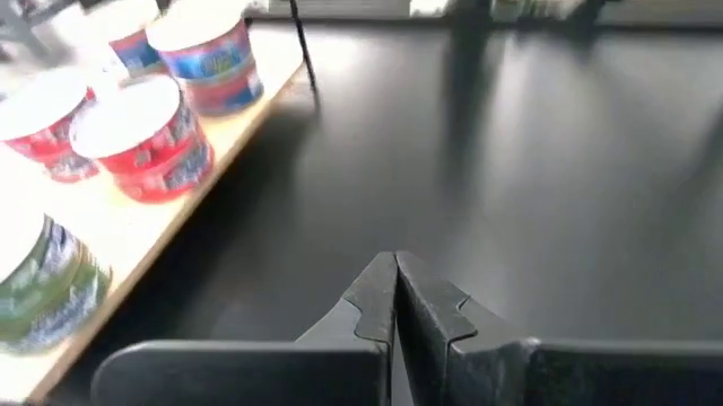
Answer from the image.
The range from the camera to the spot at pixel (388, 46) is 49.6 centimetres.
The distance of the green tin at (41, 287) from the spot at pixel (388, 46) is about 44.7 centimetres.
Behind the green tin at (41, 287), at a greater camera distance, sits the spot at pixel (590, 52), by 21.1 centimetres.
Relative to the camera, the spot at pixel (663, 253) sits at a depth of 25.6 centimetres.
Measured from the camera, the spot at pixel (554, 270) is 26.1 centimetres away.
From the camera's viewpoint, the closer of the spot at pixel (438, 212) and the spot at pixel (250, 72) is the spot at pixel (438, 212).
